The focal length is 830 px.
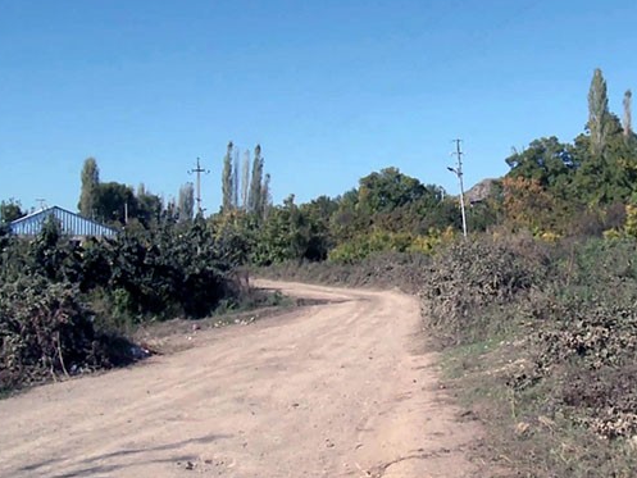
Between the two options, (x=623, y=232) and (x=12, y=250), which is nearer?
(x=12, y=250)

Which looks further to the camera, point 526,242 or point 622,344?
point 526,242

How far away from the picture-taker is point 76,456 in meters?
8.89

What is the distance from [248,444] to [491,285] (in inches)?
390

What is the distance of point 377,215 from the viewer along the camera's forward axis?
56.4 metres

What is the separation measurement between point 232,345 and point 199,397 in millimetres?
7462

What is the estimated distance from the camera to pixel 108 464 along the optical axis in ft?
27.8

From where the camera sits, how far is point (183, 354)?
738 inches

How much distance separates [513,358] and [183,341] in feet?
37.2

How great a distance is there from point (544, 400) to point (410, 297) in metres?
24.6

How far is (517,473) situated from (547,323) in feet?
14.8

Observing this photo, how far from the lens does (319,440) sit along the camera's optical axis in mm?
9617

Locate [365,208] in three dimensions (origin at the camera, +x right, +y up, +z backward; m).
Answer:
(4.00, 2.59, -70.17)

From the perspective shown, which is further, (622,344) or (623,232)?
(623,232)

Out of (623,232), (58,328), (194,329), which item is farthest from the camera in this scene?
(623,232)

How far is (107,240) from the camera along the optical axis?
84.2 feet

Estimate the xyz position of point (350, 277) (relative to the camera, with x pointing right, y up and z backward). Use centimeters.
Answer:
(173, -208, -4491)

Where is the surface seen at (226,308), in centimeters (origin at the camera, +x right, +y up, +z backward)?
(-310, -233, -2796)

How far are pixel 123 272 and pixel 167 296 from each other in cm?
187

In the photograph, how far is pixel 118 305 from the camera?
82.8 ft

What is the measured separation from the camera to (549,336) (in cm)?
1065

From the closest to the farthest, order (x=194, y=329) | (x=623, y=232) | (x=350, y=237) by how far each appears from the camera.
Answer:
(x=194, y=329)
(x=623, y=232)
(x=350, y=237)

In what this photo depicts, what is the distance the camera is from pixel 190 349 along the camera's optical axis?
19.8m
